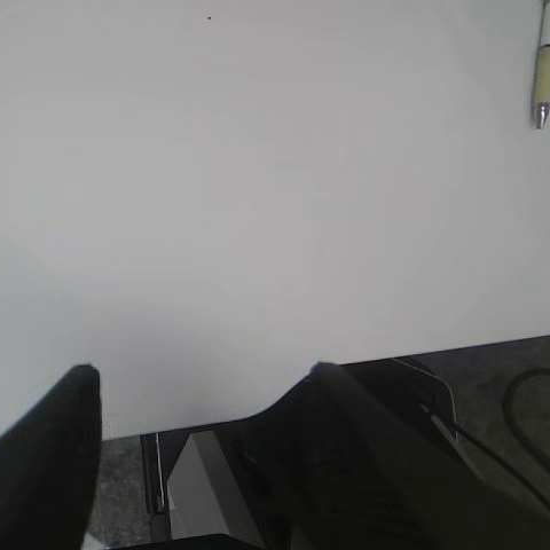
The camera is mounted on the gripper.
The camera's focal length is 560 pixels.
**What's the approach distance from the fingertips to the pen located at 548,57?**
286 millimeters

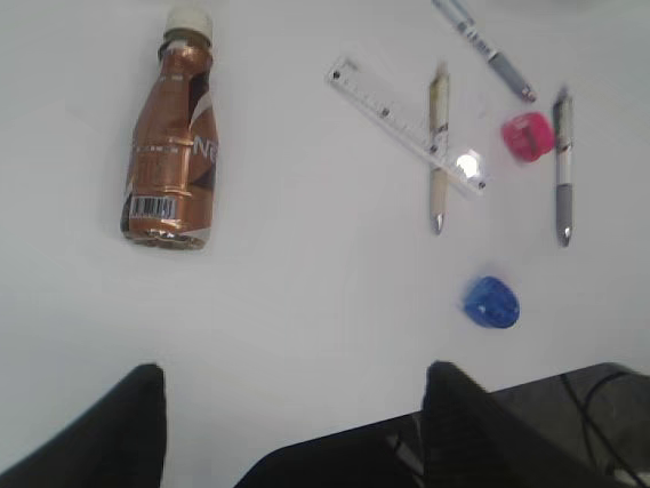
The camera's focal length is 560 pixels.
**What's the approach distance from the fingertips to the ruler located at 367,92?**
376 millimeters

